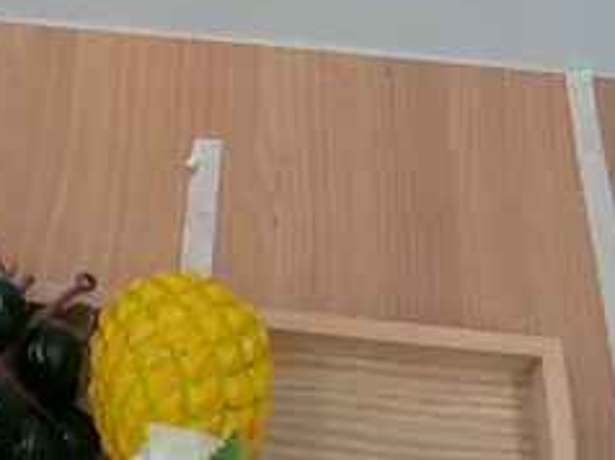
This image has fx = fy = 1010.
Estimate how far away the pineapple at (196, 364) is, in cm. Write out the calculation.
Physical span ≈ 5.6 cm
Edge pixels: (89, 373), (272, 359)
Span in pixels = √((272 − 89)² + (373 − 359)²) = 184 px
Depth = focal length × physical span ÷ span in pixels = 1010 × 5.6 ÷ 184 = 30.7 cm
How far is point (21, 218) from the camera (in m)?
0.398
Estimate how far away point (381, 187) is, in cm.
41.4
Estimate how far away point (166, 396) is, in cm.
28.7
